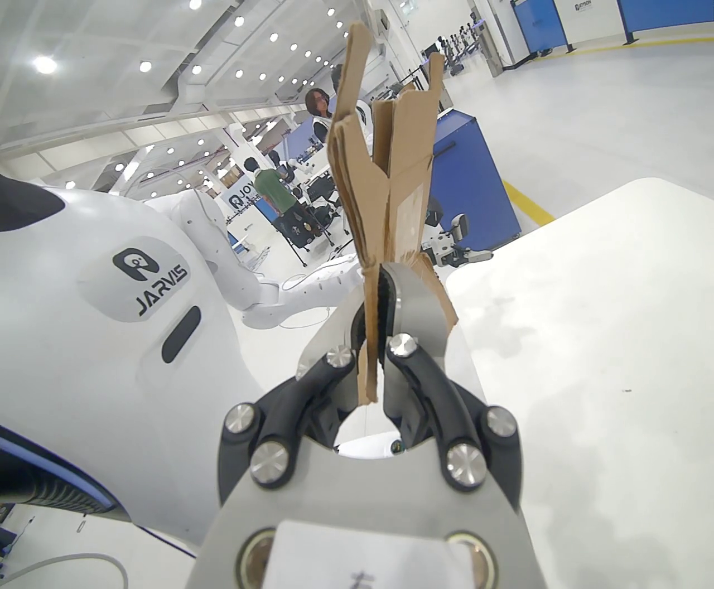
| measured depth of the spot at pixel (597, 224) | 0.6 m |
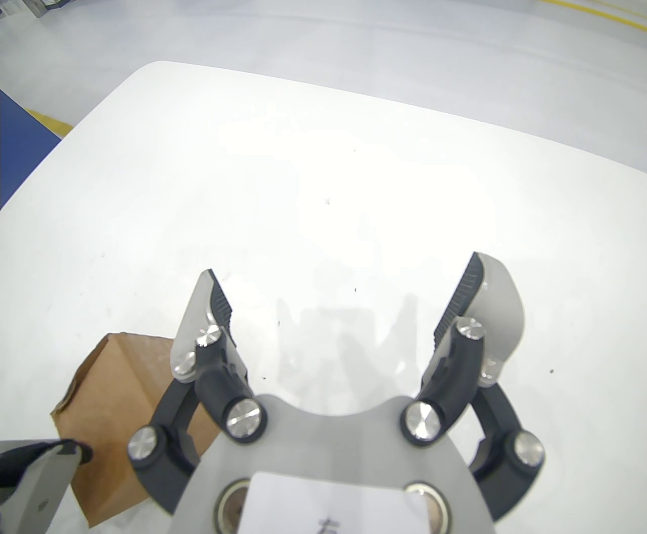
| measured depth of the spot at pixel (415, 310) | 0.2 m |
